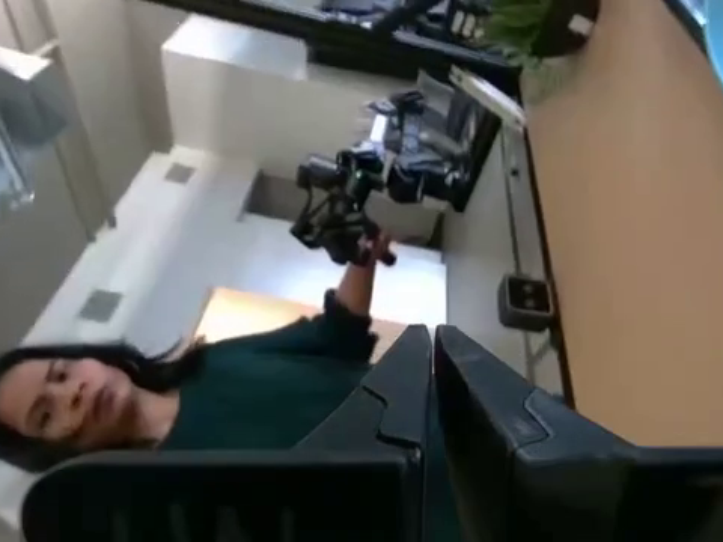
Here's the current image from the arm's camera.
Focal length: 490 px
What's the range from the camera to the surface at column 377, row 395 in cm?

Maybe 7.2 centimetres.

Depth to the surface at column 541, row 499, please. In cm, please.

The depth is 4.7 centimetres.

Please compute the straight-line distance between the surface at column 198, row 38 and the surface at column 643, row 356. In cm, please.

304.1 centimetres

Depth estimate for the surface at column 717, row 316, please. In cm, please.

Roughly 29.5 centimetres from the viewpoint.

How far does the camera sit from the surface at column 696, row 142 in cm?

Roughly 34.7 centimetres from the viewpoint.

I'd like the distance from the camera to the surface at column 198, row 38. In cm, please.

Looks like 280.9 centimetres.

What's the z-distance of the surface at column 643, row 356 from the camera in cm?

Maybe 36.4 centimetres.

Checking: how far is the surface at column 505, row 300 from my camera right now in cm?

The surface at column 505, row 300 sits about 48.6 centimetres away.

